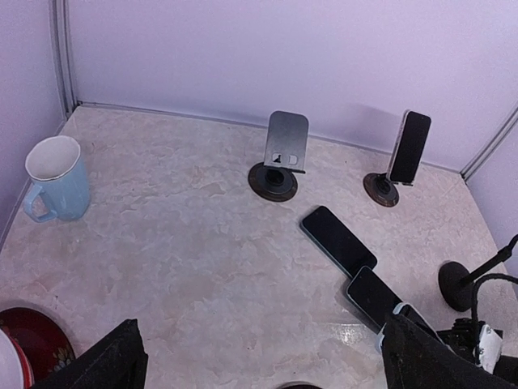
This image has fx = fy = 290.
[request] What depth does the camera see the blue mug at? Round it. Spell it out.
[reply] Thirteen inches.
[request] What's the depth of the phone @ <335, 239> in this frame? Round it. Spell it out.
[reply] Nineteen inches.
[request] I'm curious how long the phone @ <335, 239> is. Round it. Spell it out.
[reply] Five inches.
